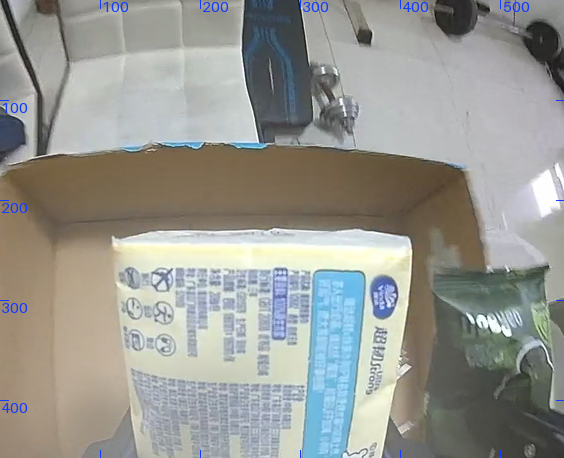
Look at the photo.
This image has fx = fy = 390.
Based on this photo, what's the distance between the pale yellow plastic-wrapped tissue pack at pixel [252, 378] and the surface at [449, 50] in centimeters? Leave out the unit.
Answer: 198.5
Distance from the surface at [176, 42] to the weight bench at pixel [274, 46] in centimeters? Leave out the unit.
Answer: 47.9
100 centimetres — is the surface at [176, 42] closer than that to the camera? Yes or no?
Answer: Yes.
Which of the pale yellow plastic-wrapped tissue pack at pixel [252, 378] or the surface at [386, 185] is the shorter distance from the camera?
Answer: pale yellow plastic-wrapped tissue pack at pixel [252, 378]
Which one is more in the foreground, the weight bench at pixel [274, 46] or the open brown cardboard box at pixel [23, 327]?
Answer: open brown cardboard box
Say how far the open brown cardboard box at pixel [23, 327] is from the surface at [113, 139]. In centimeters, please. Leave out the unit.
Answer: 53.0
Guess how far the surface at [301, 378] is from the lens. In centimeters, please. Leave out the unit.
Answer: 7.8
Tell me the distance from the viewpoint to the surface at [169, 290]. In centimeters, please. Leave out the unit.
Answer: 7.6
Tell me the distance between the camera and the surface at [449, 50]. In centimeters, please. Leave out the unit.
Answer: 163.6
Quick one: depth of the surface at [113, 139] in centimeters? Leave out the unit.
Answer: 66.8
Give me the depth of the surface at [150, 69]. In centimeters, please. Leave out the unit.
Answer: 74.3
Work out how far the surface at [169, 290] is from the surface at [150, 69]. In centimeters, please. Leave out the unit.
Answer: 79.4
